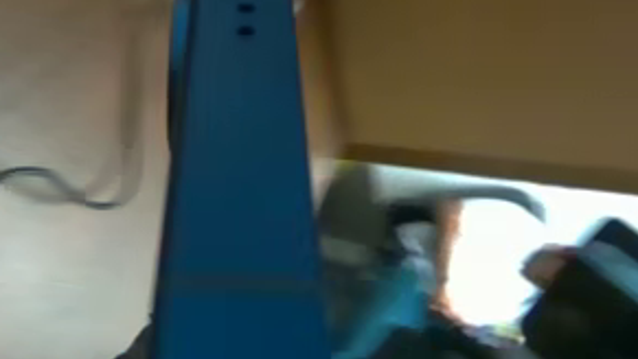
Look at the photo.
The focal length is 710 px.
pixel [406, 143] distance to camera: 1028 mm
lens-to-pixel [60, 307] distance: 443 mm
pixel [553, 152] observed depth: 955 mm
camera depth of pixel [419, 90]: 968 mm
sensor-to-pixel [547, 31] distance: 858 mm
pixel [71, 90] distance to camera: 431 mm
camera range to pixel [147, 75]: 516 mm
